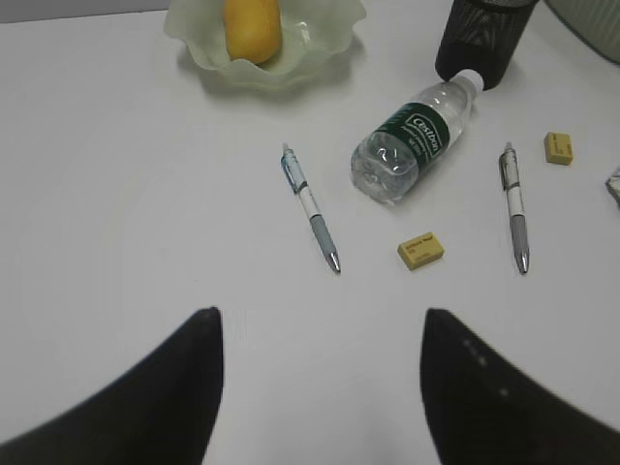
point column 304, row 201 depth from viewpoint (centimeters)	42
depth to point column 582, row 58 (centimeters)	58
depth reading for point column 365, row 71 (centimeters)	55
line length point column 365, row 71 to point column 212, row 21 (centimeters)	19
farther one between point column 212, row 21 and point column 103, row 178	point column 212, row 21
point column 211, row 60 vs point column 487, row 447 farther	point column 211, row 60
